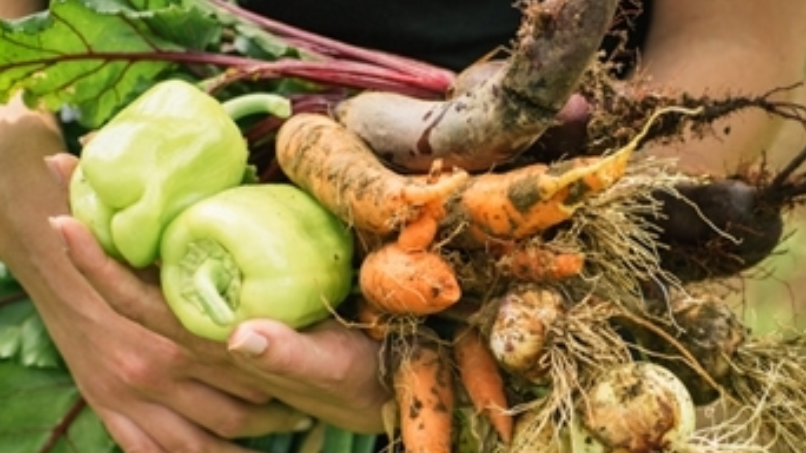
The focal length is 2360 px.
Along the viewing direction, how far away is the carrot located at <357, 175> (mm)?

868 millimeters.

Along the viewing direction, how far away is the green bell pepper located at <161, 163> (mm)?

861 millimeters.

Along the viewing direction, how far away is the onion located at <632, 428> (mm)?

843 millimeters.

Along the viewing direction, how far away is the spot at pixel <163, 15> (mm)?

908 millimeters.

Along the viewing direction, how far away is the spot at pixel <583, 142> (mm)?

890 millimeters.

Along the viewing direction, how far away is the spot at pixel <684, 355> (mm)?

885 millimeters.

